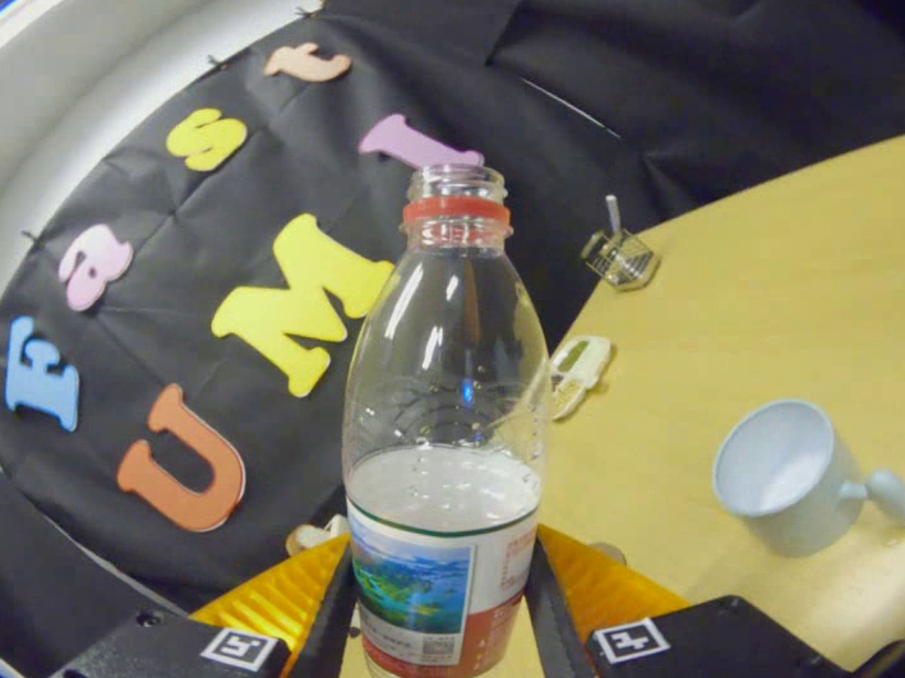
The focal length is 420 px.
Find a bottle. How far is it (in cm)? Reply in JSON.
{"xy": [448, 372], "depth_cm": 9.8}
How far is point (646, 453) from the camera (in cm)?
44.0
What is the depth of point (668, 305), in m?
0.615
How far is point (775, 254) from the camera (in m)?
0.433
